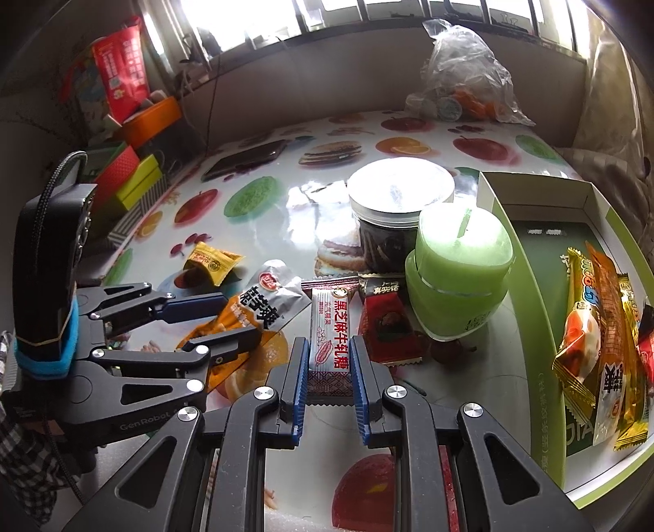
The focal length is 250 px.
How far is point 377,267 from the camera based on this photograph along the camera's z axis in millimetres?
180

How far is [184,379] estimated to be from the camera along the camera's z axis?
0.098 meters

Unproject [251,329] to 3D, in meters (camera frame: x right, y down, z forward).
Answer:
(-0.049, 0.033, 0.157)

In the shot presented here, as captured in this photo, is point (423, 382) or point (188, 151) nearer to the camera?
point (423, 382)

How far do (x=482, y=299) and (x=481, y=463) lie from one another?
0.255 feet

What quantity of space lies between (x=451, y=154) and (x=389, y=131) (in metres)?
0.129

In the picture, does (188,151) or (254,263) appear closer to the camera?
(254,263)

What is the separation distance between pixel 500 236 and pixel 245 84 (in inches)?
25.53

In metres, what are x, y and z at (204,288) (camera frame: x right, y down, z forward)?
(-0.116, 0.010, 0.220)

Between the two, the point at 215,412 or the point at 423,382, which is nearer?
the point at 215,412

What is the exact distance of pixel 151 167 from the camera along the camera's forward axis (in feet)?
1.460

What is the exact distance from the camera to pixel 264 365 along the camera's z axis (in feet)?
0.516

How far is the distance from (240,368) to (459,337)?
143 mm

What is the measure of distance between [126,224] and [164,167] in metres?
0.215

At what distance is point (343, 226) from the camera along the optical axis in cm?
22.4

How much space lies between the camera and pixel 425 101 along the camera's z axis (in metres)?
0.348

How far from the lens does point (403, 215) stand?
0.128 metres

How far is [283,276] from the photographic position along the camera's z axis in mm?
186

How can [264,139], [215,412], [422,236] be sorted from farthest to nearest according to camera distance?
[264,139] → [422,236] → [215,412]

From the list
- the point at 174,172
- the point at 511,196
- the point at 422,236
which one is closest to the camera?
the point at 422,236

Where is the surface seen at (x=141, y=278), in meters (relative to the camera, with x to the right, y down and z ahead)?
(-0.246, 0.000, 0.271)

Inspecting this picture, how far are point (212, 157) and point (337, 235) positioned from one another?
0.486 metres

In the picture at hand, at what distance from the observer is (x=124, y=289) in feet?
0.483
